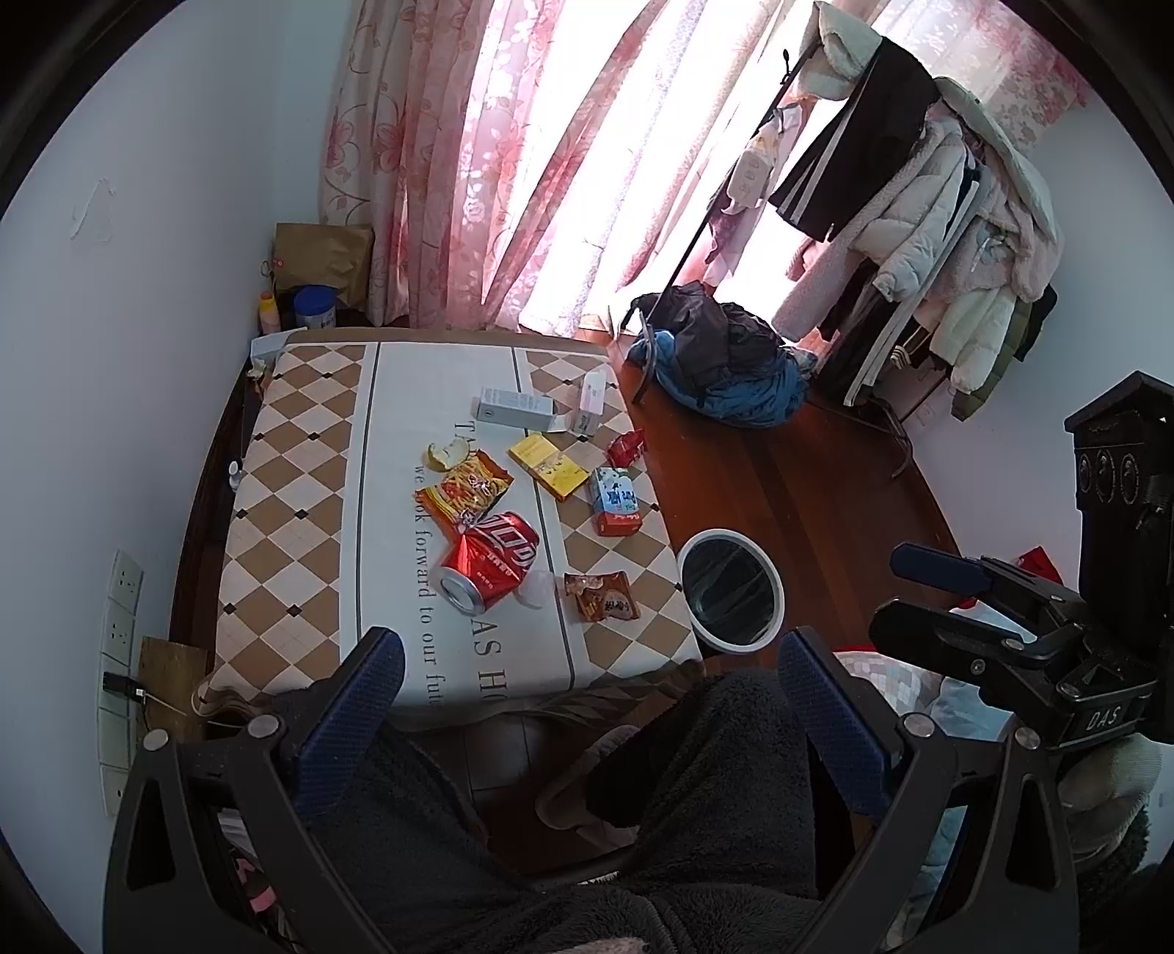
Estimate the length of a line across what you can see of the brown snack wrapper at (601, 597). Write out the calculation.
Real size ≈ 5.3 cm
Edge pixels: (600, 575), (602, 620)
Size in pixels = √((602 - 600)² + (620 - 575)²) = 45 px
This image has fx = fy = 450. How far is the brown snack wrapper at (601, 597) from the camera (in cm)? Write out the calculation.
Distance from the camera = focal length × real size / size in pixels = 450 × 5.3 / 45 = 53.0 cm
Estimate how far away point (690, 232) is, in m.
1.230
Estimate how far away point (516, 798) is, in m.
0.706
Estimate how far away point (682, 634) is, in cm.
53.5
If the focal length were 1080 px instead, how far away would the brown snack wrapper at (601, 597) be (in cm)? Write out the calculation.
Distance from the camera = focal length × real size / size in pixels = 1080 × 5.3 / 45 = 127.2 cm
